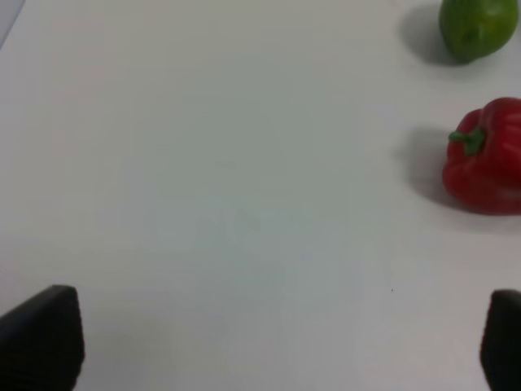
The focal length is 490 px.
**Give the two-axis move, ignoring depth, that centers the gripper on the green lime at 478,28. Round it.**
18 centimeters to the right, 4 centimeters up

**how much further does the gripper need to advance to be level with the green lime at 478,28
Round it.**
34 centimeters

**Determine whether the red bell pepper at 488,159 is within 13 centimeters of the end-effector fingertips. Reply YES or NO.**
NO

